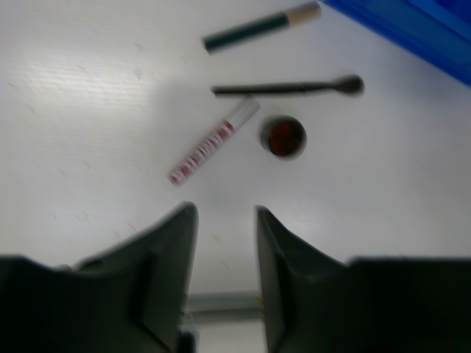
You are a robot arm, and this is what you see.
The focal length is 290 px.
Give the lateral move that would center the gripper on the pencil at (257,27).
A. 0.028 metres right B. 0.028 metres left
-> A.
